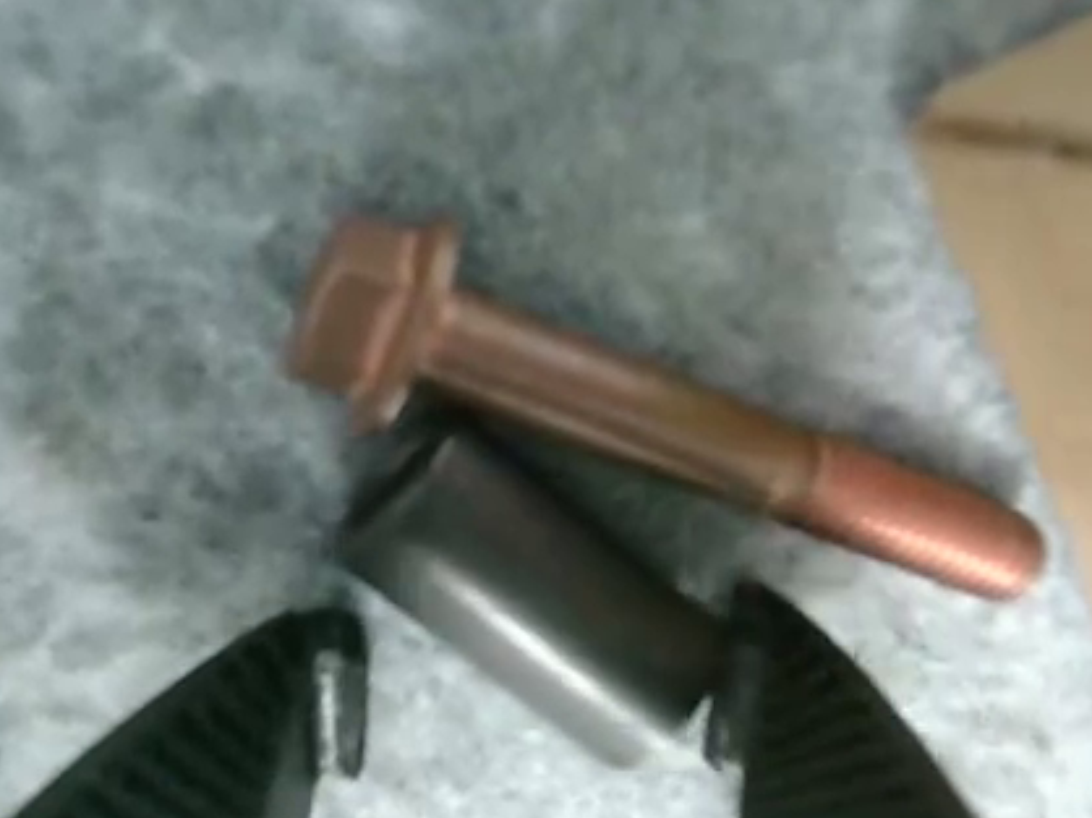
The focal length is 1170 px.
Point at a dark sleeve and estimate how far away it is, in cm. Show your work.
Location: (529, 599)
Endpoints: (381, 482), (697, 714)
Apparent size = sqrt((697 - 381)^2 + (714 - 482)^2) = 392 px
Real size ≈ 3.3 cm
Depth = focal length * real size / apparent size = 1170 * 3.3 / 392 = 9.8 cm
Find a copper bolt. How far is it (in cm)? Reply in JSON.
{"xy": [646, 416], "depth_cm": 9.5}
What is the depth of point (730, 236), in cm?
9.5
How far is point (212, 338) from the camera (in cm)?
9.7
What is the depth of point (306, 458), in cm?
10.1
